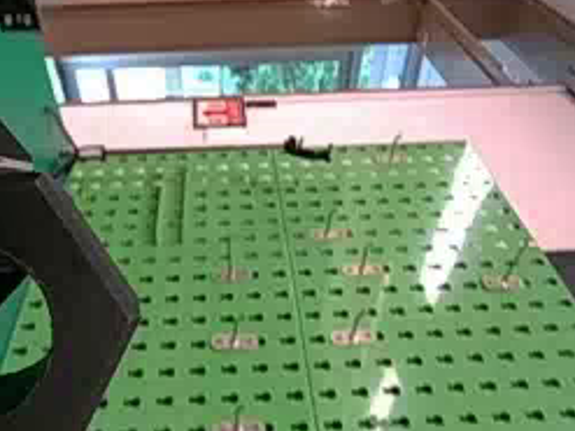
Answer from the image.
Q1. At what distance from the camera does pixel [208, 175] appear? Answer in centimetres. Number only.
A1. 116.9

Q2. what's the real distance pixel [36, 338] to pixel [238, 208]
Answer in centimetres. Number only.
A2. 47.9

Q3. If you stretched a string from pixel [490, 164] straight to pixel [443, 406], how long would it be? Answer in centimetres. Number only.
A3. 80.3

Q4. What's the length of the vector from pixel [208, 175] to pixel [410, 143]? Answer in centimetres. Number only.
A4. 52.1

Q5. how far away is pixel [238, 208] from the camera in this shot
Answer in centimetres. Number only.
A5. 108.7

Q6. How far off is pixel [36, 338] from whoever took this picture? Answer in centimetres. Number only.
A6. 80.8

